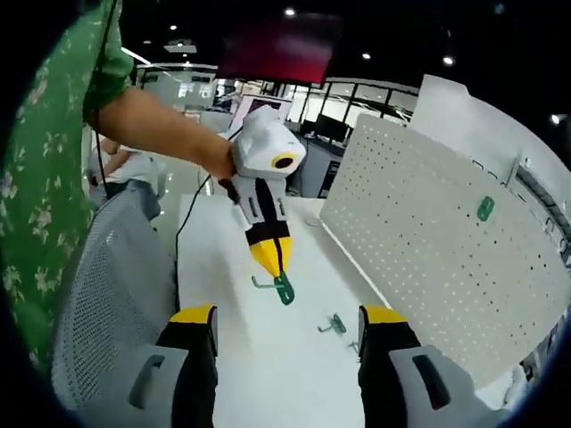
Question: Answer this for the image: the pegboard at pixel (x=420, y=241) closer to the camera than pixel (x=253, y=237)?
A) Yes
B) No
Answer: B)

Question: Let me know the depth of the green hook at pixel (x=280, y=287).
A) 11.3 cm
B) 5.9 cm
C) 21.4 cm
D) 3.1 cm
Answer: C)

Question: distance camera pixel (x=214, y=259)
A) 117.4 cm
B) 65.5 cm
C) 210.2 cm
D) 36.6 cm
Answer: D)

Question: which is nearer, pixel (x=366, y=136) or pixel (x=411, y=106)
A) pixel (x=366, y=136)
B) pixel (x=411, y=106)
Answer: A)

Question: Which lies at a shorter distance from the camera: pixel (x=244, y=342) or pixel (x=313, y=282)?
A) pixel (x=244, y=342)
B) pixel (x=313, y=282)
Answer: A)

